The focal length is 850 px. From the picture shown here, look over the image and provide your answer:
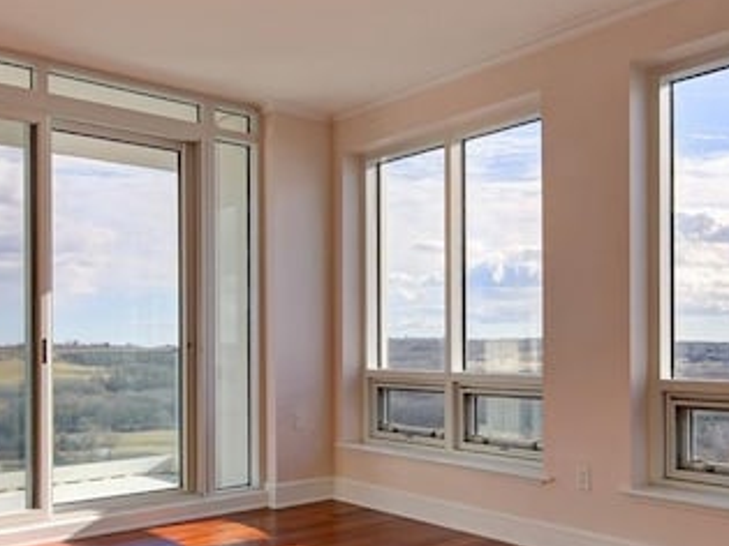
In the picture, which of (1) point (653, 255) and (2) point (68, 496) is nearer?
(1) point (653, 255)

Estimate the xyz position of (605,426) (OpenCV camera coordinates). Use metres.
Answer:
(1.17, 0.75, 4.11)

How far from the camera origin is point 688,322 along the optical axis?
156 inches

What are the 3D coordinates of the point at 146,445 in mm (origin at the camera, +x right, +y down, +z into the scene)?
(-1327, 1056, 5319)

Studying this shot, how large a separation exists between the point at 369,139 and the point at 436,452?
211 cm

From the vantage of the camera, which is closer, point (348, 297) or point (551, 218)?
point (551, 218)

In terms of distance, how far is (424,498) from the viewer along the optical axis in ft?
17.0

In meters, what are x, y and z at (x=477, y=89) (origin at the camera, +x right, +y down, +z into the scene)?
(0.67, -1.08, 4.95)

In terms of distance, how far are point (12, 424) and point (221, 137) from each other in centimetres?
215

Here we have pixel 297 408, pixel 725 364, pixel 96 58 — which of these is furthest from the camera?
pixel 297 408

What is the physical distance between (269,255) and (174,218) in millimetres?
657

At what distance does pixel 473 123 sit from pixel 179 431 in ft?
8.73

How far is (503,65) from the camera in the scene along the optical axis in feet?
15.6

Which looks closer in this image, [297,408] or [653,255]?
[653,255]

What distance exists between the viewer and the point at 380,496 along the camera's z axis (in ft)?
18.2

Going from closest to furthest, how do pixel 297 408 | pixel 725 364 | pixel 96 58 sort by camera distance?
pixel 725 364 < pixel 96 58 < pixel 297 408

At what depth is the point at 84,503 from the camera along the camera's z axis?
501 cm

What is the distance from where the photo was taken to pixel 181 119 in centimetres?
542

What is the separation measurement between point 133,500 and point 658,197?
347 cm

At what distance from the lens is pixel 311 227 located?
5.92 metres

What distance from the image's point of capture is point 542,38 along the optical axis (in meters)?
4.43

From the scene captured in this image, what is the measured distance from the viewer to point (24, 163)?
484 cm

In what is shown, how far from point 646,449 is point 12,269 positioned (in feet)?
11.4
